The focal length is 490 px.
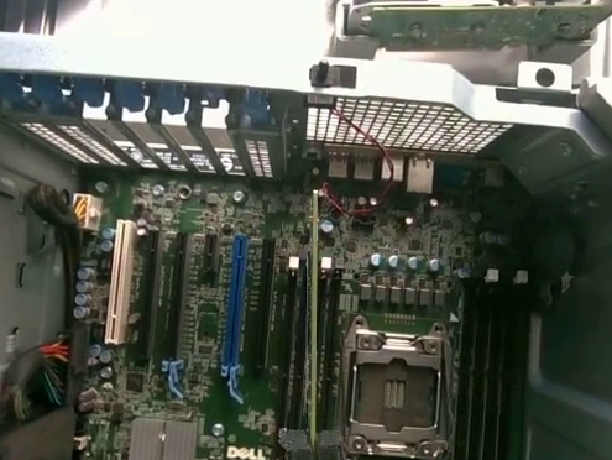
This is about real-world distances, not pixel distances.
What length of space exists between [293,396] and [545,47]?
1.005 feet

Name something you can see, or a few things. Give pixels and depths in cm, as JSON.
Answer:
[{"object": "motherboard", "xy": [252, 433], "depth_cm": 33.1}, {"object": "processor socket", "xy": [396, 383], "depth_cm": 33.6}]

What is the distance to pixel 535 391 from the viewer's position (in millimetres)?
329

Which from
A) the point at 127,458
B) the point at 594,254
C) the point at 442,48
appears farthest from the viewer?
the point at 442,48

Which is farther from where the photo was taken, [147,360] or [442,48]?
[442,48]

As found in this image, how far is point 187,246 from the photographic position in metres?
0.341

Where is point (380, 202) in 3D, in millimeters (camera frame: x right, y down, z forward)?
(53, -20, 353)

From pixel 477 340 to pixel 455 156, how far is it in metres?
0.129

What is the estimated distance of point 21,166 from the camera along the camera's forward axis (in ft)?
0.917

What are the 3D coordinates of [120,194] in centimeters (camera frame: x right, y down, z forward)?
(-13.5, -2.6, 35.1)

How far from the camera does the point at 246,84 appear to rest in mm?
207

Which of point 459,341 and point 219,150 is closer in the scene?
point 219,150

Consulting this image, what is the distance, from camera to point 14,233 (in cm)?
27.6

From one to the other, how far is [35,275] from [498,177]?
0.312 metres

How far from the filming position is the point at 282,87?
20.7 centimetres

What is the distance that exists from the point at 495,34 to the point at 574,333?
204 millimetres

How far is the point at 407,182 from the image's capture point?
0.326 m

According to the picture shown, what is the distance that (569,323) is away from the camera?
0.304 m
